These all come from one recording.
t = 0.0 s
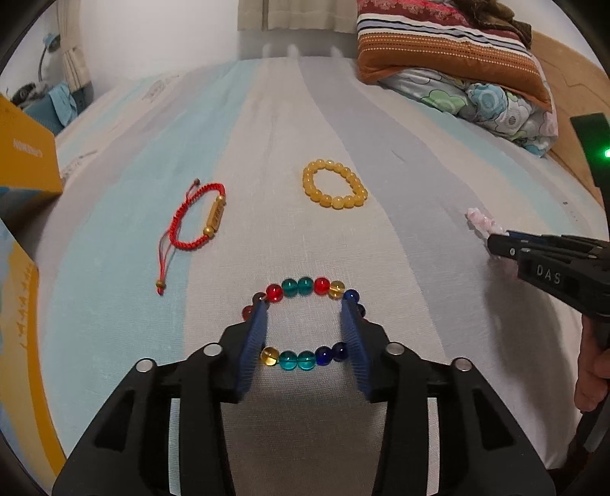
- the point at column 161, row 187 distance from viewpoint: 20cm
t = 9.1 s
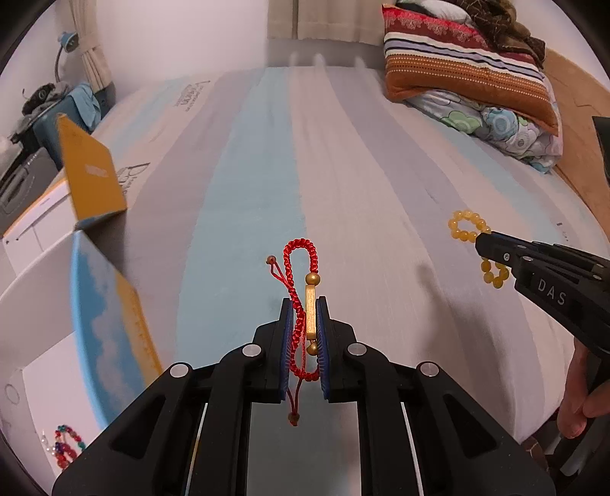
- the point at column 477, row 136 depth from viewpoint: 58cm
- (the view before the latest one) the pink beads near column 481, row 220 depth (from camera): 17cm
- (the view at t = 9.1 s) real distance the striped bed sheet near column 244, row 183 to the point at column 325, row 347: 31cm
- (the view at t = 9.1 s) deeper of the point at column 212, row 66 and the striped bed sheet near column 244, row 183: the point at column 212, row 66
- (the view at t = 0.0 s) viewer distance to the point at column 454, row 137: 36cm
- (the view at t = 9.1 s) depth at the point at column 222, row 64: 75cm
